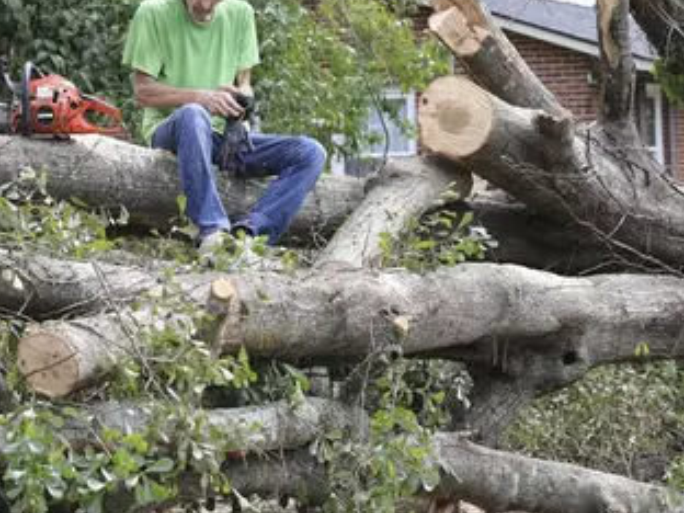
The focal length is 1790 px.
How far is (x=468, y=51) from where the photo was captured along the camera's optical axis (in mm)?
8524

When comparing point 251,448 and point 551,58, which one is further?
point 551,58

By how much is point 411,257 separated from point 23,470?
2.56m

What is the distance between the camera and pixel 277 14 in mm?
13757

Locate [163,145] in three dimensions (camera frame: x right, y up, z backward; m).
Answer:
(-0.80, 0.50, -8.00)

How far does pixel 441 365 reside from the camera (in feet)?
27.5

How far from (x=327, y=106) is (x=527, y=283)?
263 inches

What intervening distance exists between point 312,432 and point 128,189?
1.97 m

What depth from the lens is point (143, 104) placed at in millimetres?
8024

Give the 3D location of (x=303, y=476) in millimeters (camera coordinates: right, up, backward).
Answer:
(-136, -775, -6333)

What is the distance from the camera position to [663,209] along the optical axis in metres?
9.34

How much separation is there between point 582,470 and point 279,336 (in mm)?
1890

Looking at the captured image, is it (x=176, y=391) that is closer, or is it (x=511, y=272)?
(x=176, y=391)

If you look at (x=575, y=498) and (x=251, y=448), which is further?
(x=575, y=498)

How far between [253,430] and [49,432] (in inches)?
35.2

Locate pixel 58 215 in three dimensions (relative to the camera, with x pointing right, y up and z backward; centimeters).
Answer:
(-95, 14, -597)

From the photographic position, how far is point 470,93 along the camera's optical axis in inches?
316

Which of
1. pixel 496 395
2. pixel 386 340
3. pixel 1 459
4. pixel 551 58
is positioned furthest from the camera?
pixel 551 58

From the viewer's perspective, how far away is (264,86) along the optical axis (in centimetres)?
1352

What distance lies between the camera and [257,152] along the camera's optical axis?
802 cm

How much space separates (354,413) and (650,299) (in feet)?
8.92

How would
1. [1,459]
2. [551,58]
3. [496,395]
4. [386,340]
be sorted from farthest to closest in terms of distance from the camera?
[551,58] > [496,395] > [386,340] > [1,459]

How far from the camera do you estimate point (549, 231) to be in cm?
926
